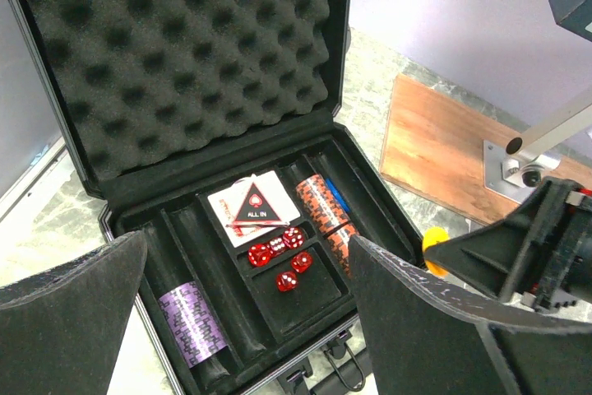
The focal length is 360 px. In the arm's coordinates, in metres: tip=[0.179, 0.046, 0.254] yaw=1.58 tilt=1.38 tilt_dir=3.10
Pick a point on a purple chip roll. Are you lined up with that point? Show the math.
Purple chip roll: at (191, 322)
Where the gripper would land, going straight down: (189, 318)
Gap right in the picture ~ 0.003 m
Gap up in the picture ~ -0.003 m
Picture right, in the arm's axes = (cos(yaw), sin(yaw)) = (cos(1.58), sin(1.58)) = (-0.009, 1.000)
Picture up, in the arm's axes = (-sin(yaw), cos(yaw)) = (-1.000, -0.009)
Move = gap right * picture right + gap up * picture up = 0.003 * (-0.009, 1.000) + (-0.003) * (-1.000, -0.009) = (0.003, 0.003) m
Goal = tip + move = (0.179, 0.046) + (0.003, 0.003) = (0.182, 0.049) m
Distance to move = sqrt(0.003**2 + 0.003**2) = 0.004 m
Lined up (within 0.02 m)? 0.004 < 0.02, so yes
